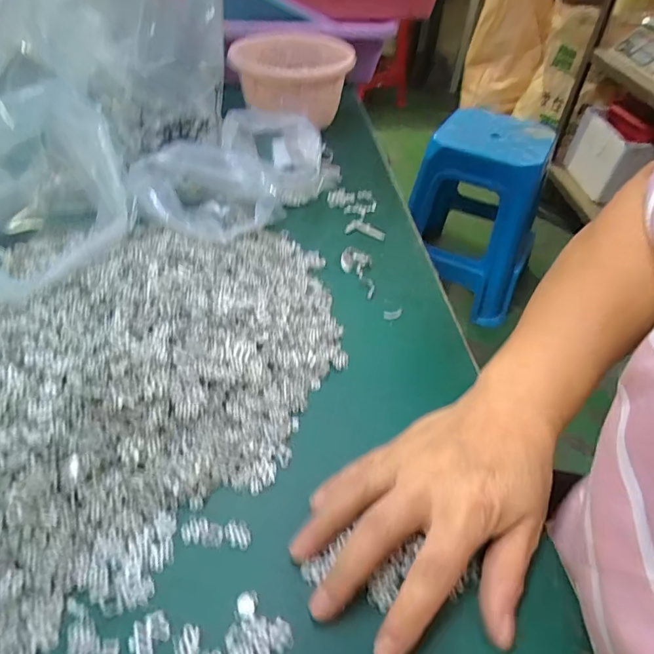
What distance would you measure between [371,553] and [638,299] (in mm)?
208

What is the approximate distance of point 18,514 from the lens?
23.3cm

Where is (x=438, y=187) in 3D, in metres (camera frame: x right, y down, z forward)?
(0.287, -0.359, 1.228)

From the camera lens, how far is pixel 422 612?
21.1 cm

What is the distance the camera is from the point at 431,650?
0.22 meters

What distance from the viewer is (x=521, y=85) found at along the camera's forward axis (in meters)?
1.62

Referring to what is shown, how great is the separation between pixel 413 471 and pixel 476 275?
1109 millimetres

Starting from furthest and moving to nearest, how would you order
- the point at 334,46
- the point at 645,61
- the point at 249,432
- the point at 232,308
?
1. the point at 645,61
2. the point at 334,46
3. the point at 232,308
4. the point at 249,432

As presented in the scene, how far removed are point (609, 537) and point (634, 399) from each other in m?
0.06

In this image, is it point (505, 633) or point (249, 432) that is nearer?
point (505, 633)

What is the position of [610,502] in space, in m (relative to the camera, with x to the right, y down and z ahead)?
(0.122, 0.076, 0.204)

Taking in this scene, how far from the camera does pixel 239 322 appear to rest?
0.32 metres

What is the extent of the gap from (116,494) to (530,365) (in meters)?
0.24

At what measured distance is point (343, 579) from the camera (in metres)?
0.22

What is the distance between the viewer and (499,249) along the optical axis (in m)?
1.24

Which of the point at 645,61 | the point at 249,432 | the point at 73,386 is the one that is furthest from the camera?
the point at 645,61

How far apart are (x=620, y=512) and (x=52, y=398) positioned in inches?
10.94

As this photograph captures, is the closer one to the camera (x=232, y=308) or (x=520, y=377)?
(x=520, y=377)

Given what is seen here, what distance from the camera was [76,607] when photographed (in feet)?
0.75

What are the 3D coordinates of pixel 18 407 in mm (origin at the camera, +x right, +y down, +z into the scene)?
(-162, 42, 249)

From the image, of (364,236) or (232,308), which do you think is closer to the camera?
(232,308)

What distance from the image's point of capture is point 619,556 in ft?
0.63

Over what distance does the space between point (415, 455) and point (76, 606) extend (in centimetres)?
18.3
